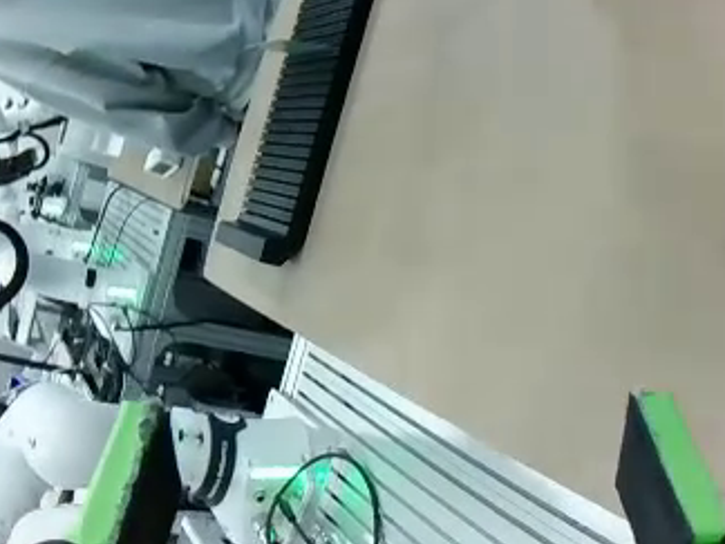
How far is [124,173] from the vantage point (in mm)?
2520

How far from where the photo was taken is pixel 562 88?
601mm

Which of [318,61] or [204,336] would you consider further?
[204,336]

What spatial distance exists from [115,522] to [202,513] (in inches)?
49.93

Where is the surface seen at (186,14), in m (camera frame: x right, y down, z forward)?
(-0.285, -0.410, 1.227)

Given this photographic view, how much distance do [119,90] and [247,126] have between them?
0.727 ft

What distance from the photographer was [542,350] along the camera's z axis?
1.858 feet

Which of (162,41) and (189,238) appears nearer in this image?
(162,41)

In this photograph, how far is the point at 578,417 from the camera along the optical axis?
523 millimetres

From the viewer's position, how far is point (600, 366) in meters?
0.516

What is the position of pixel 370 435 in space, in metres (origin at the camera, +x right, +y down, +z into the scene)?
(0.010, 0.209, 1.017)

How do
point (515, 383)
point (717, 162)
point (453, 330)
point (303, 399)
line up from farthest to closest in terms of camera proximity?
point (303, 399)
point (453, 330)
point (515, 383)
point (717, 162)

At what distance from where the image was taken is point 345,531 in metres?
1.011

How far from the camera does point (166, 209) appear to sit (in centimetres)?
215.5

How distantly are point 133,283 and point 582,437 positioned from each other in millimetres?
1825

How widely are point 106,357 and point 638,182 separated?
1.943m

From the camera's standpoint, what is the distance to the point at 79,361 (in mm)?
2499

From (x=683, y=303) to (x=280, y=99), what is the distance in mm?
713

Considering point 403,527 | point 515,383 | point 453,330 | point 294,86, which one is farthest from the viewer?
point 294,86

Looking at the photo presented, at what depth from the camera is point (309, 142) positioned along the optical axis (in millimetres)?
940

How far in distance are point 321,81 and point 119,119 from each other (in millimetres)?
456

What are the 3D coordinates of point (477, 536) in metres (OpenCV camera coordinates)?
(0.117, 0.275, 0.799)

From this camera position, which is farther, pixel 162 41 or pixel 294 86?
pixel 162 41
